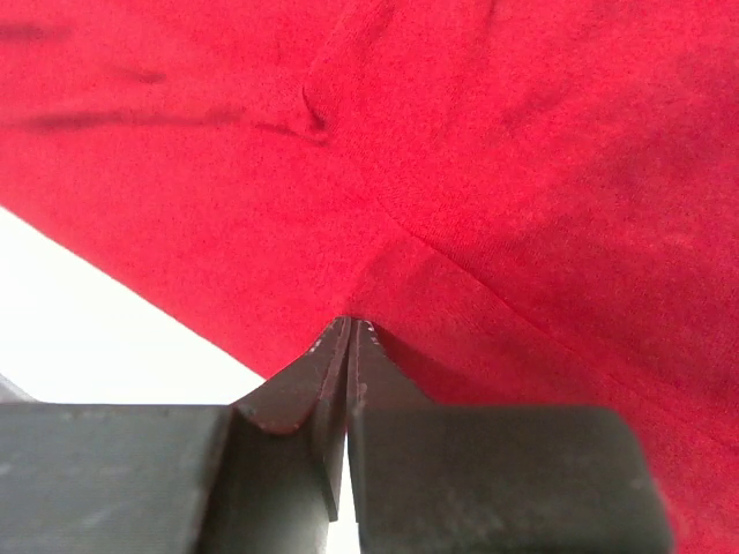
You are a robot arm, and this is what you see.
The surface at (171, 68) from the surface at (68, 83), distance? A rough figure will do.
Roughly 54 mm

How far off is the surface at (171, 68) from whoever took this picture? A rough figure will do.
Roughly 163 mm

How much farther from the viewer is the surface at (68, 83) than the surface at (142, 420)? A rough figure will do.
Roughly 148 mm

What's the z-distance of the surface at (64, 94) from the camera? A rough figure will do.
Roughly 183 mm

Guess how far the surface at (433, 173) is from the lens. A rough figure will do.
Roughly 131 mm

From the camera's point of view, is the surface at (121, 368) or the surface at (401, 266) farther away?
The surface at (121, 368)

